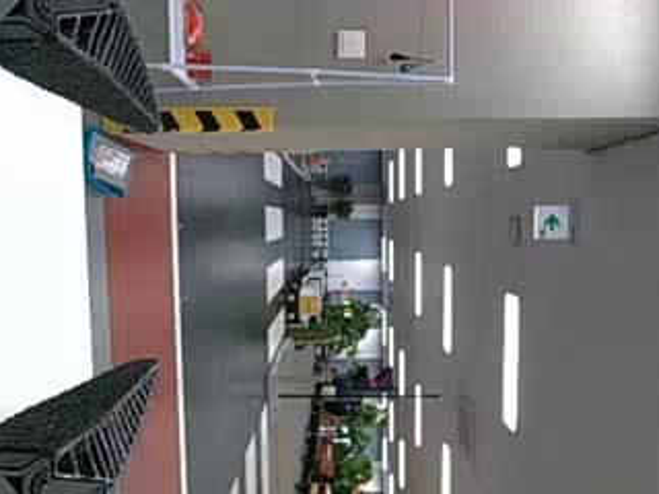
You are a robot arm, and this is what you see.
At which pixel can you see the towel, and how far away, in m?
I don't see any towel in this image.
Find the green arrow. Give the pixel, then the depth in m.
<552, 221>, 2.96 m
Along the viewing direction, how far away is the point at <143, 464>? Answer in a sentence.
The distance from the camera to the point at <143, 464> is 3.00 m.
